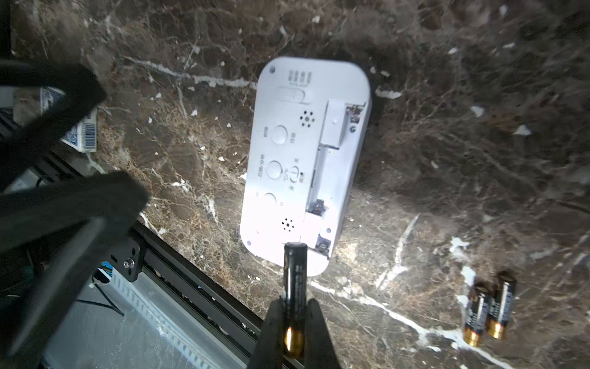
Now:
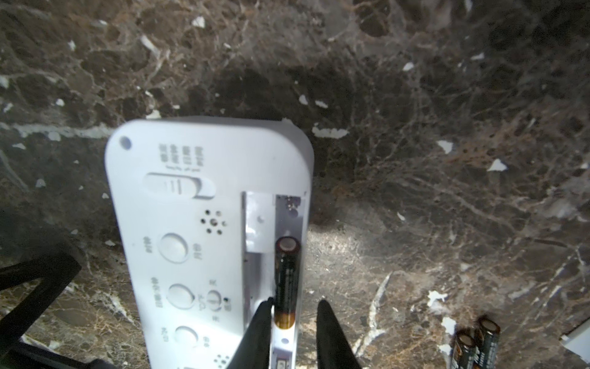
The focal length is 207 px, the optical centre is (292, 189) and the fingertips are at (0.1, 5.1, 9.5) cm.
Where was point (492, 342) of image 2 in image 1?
[507, 292]
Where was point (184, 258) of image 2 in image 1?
[284, 142]
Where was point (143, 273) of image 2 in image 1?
[257, 151]
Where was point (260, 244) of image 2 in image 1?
[330, 139]
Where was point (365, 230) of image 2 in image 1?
[403, 172]
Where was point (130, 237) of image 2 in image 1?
[257, 126]
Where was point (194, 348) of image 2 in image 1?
[272, 210]
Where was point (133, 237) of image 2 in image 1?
[259, 126]
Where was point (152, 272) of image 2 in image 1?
[262, 151]
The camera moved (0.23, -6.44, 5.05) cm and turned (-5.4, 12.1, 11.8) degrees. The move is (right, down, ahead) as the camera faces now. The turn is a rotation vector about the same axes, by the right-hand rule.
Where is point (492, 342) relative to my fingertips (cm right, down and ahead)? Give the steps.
Match in image 1: (507, 292)
Lens distortion: small
Without the rotation = (507, 292) rotated by (5.4, -12.1, -11.8) degrees = (438, 221)
Parallax in y = 221 - 342 = -121 px
Pixels from centre = 221 - 189 = 32 px
Depth = (focal length * move down - pixels from centre * move ahead) / parallax = (207 * (-6.44) - 32 * 5.05) / (-121) = (-1333.08 - 161.6) / (-121) = -1494.68 / (-121) = 12.4 cm
Right of the camera ≈ 12.1 cm
Down from the camera ≈ 8.6 cm
Offset = (right, down, depth) - fingertips = (12.1, 8.6, 12.4) - (0.1, 5.1, 9.5) = (12.0, 3.5, 2.9) cm
Would closing now pinch that exact spot? no
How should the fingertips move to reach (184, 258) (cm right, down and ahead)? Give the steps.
Match in image 1: (284, 142)
Lens distortion: small
Without the rotation = (284, 142) rotated by (5.4, -12.1, -11.8) degrees = (226, 126)
Parallax in y = 126 - 258 = -132 px
Pixels from centre = 126 - 189 = -63 px
Depth = (focal length * move down - pixels from centre * move ahead) / parallax = (207 * (-6.44) - (-63) * 5.05) / (-132) = (-1333.08 - (-318.15)) / (-132) = -1014.93 / (-132) = 7.7 cm
Right of the camera ≈ -4.0 cm
Down from the camera ≈ 2.4 cm
Offset = (right, down, depth) - fingertips = (-4.0, 2.4, 7.7) - (0.1, 5.1, 9.5) = (-4.1, -2.7, -1.8) cm
Would closing now pinch that exact spot? no
